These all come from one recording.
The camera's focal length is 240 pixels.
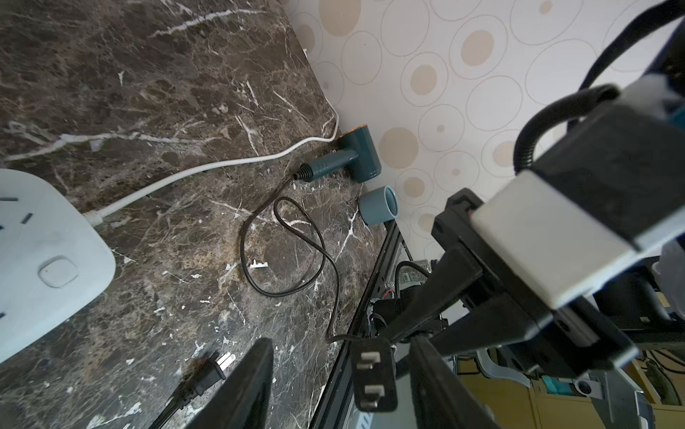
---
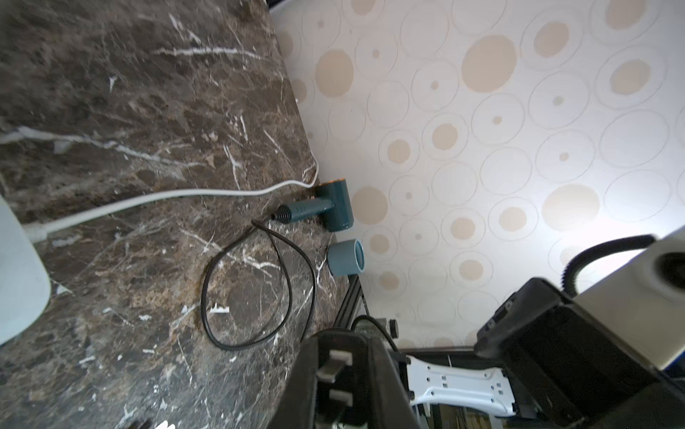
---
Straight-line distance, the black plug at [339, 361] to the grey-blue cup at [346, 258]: 0.467 meters.
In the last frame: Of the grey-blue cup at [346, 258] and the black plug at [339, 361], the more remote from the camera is the grey-blue cup.
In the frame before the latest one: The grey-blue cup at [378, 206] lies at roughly 0.547 meters from the camera.
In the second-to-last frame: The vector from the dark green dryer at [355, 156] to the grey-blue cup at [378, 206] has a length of 0.118 meters.
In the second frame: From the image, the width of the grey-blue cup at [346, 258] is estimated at 0.090 meters.
